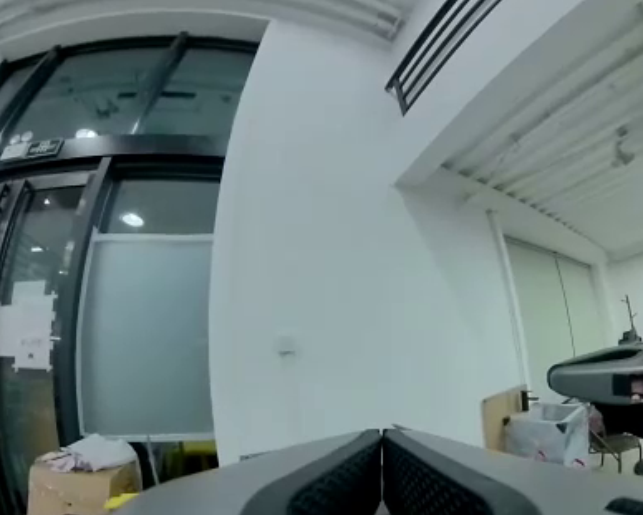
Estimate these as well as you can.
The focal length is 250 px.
[request] depth check: the point at (252,212) vs the point at (317,159), which is farther
[reply] point at (317,159)
[request] Is the point at (491,332) farther from the camera than the point at (251,388)? Write 1 for yes and 0 for no.
[reply] 1
[request] depth of the point at (380,168)
(in meters) Round it. Number only.
[reply] 1.9
